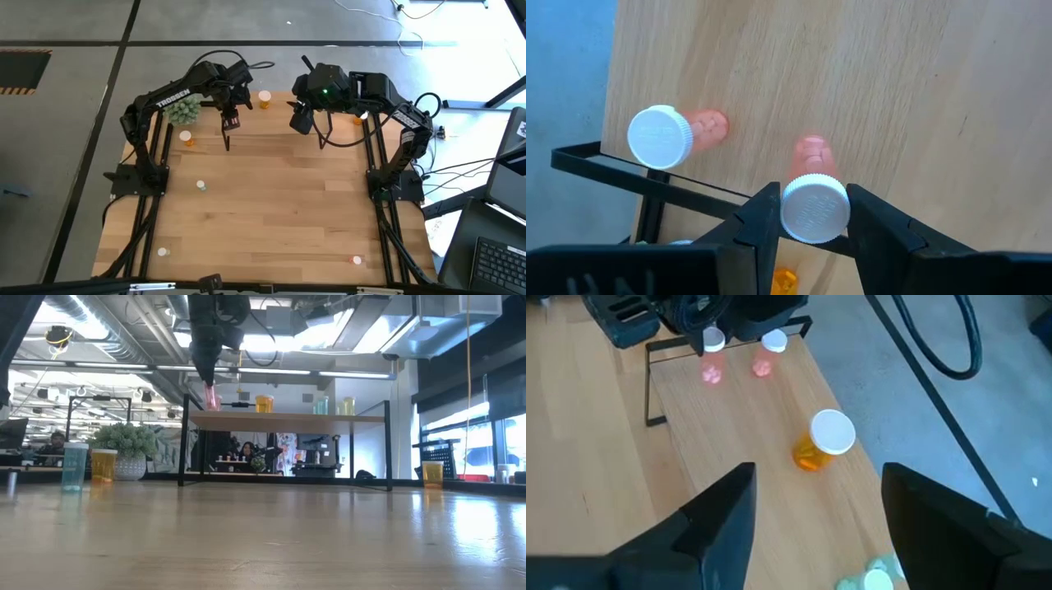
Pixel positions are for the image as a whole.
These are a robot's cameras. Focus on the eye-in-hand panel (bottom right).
the orange bottle @ x=822, y=438 z distance from camera	34.4 centimeters.
the orange bottle @ x=822, y=438 side relative to gripper (left/right)	Right.
